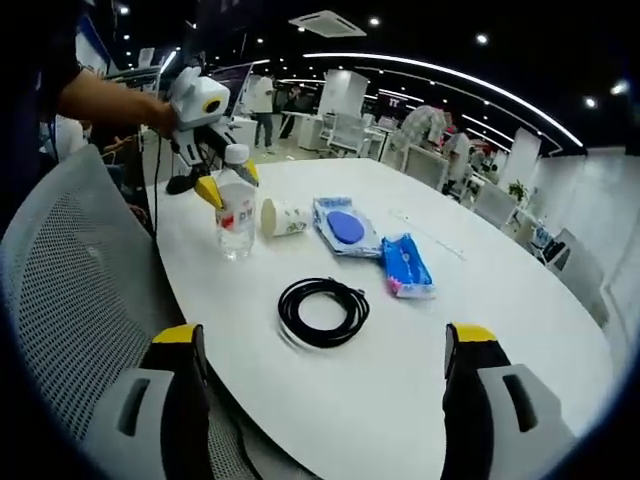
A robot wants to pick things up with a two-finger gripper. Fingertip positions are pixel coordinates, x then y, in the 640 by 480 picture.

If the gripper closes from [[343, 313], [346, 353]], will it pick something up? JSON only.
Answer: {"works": false, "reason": "slips"}

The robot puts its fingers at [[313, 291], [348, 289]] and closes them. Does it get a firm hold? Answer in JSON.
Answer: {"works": false, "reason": "finger_hits_object"}

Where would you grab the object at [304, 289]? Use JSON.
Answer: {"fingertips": [[331, 276], [331, 307]]}

